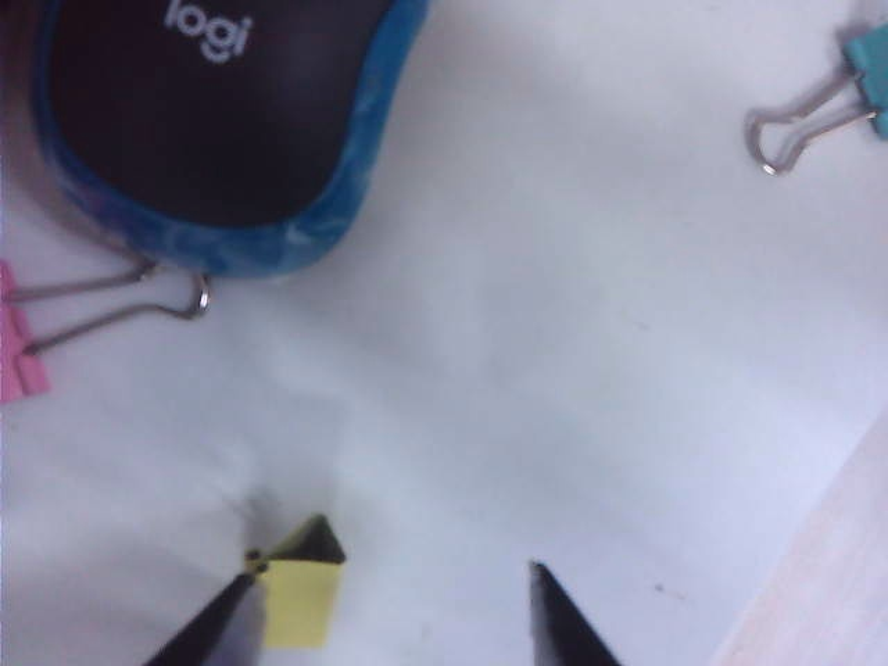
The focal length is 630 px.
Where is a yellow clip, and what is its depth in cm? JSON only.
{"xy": [300, 590], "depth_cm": 10.9}
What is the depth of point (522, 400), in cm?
14.0
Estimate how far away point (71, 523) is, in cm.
12.1
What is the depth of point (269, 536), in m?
0.129
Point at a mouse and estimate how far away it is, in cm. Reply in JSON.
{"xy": [208, 125], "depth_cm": 9.2}
